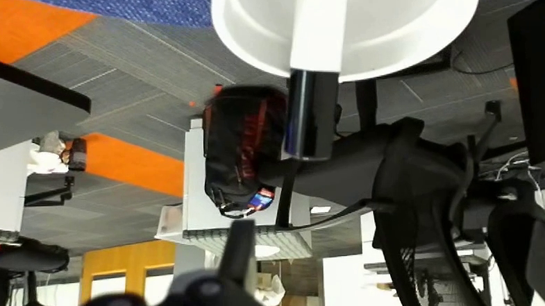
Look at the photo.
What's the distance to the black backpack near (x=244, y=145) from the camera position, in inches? 85.2 inches
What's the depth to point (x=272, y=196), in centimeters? 215.7 centimeters
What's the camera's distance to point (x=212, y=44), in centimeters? 188.4 centimeters
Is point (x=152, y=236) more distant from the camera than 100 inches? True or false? True
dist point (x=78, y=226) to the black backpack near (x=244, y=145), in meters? 3.644 meters
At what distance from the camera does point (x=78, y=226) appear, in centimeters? 521.6 centimeters
